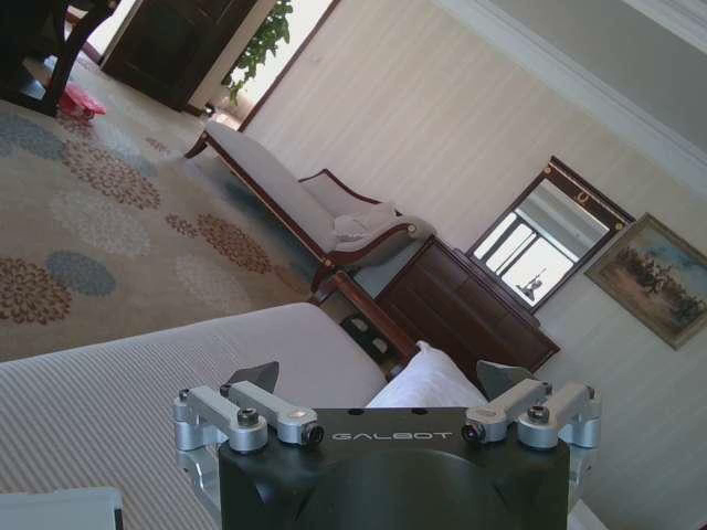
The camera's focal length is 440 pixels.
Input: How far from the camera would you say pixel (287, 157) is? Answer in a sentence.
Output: That's 4.05 meters.
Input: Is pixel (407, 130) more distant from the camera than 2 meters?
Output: yep
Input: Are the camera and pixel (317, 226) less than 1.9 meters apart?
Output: nope
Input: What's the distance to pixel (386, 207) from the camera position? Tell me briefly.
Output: Around 3.52 meters.
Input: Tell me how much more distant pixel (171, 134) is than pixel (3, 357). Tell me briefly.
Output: Looks like 2.61 meters.
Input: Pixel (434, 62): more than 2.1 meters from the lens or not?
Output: yep
